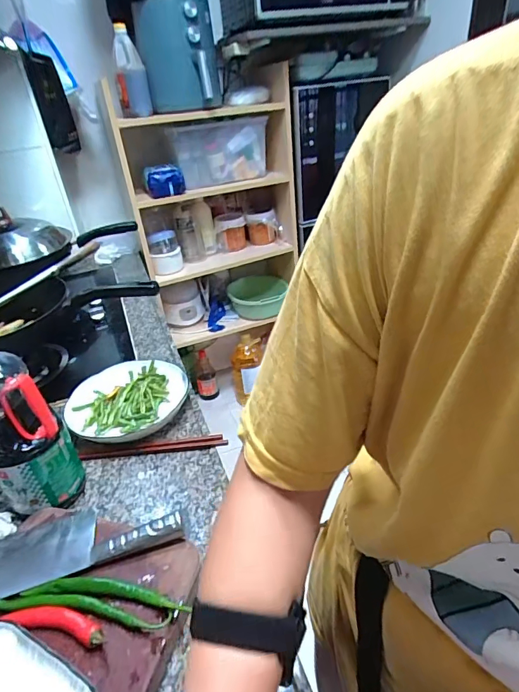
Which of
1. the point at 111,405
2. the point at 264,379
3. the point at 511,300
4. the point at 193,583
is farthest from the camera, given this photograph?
the point at 111,405

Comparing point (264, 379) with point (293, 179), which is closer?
point (264, 379)

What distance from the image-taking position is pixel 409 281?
21.0 cm

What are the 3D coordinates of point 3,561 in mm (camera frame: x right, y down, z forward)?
(-319, 268, 525)

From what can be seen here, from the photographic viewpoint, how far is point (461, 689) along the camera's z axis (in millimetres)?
338

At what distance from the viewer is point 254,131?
1.628m

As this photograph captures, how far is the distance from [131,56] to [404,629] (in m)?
1.795

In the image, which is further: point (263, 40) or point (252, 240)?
point (252, 240)

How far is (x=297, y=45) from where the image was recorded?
143.3 cm

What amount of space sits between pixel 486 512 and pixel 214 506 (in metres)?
0.438

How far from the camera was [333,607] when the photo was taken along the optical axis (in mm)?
522

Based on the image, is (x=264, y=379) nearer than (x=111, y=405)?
Yes

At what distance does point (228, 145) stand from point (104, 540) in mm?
1465

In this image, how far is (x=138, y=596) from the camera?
0.467m

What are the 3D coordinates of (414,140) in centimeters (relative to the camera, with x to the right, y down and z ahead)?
(7.2, -9.6, 19.5)

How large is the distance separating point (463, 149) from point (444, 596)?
0.317 m

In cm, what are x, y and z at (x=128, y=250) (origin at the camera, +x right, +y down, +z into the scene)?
(-52.1, -38.1, 167.3)

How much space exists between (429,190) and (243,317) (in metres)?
1.726

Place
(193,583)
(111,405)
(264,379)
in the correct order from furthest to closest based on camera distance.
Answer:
(111,405)
(193,583)
(264,379)

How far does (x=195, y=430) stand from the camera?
2.441ft

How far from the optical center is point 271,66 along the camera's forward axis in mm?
1518

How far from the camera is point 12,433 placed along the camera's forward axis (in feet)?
1.804

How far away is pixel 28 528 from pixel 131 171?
1.434m
